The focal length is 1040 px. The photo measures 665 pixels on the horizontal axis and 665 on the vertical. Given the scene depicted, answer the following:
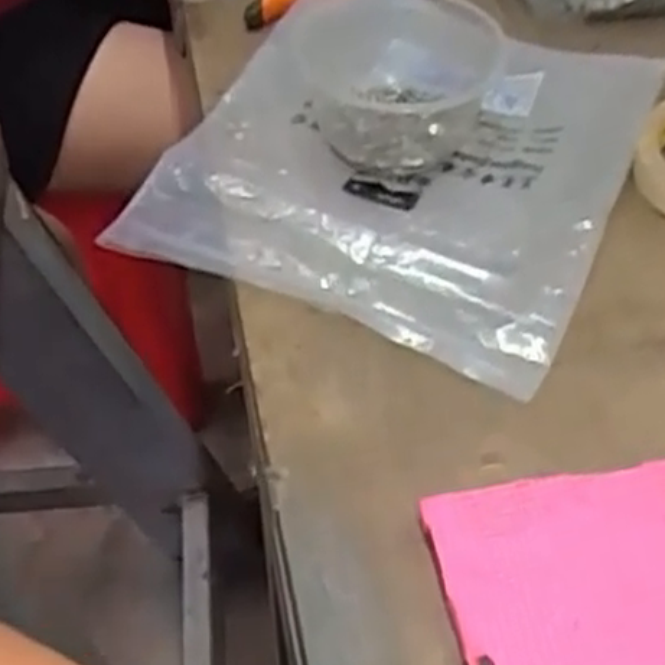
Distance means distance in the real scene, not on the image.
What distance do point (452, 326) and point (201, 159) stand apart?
17.7 cm

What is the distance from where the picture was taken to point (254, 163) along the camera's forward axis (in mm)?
577

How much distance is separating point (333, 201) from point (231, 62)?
6.37 inches

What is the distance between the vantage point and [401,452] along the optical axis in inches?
17.91

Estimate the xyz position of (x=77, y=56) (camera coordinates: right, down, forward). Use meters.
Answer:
(-0.211, -0.228, 0.859)

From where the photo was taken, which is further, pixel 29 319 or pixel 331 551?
pixel 29 319

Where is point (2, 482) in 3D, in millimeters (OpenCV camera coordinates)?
(-339, 154, 1073)

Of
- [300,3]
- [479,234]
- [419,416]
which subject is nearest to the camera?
[419,416]

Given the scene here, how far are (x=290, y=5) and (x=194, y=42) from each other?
6.8 cm

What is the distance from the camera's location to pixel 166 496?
105.4 cm

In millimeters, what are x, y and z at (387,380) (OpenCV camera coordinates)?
(26, 22, 484)

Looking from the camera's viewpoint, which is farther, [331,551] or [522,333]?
[522,333]

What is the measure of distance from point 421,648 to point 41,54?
63.4cm

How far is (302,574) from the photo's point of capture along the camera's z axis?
42.3 centimetres

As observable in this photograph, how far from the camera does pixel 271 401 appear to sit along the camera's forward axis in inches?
18.76

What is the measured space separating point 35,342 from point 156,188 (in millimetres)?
308

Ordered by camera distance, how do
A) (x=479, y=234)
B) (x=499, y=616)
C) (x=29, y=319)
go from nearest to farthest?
(x=499, y=616) → (x=479, y=234) → (x=29, y=319)

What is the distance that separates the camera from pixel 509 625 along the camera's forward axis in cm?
39.2

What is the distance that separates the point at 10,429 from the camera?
4.074ft

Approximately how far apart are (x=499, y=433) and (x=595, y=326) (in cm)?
7.9

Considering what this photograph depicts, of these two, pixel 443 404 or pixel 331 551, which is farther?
pixel 443 404

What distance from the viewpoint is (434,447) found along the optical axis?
45.5 centimetres

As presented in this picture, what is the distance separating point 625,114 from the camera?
558 millimetres
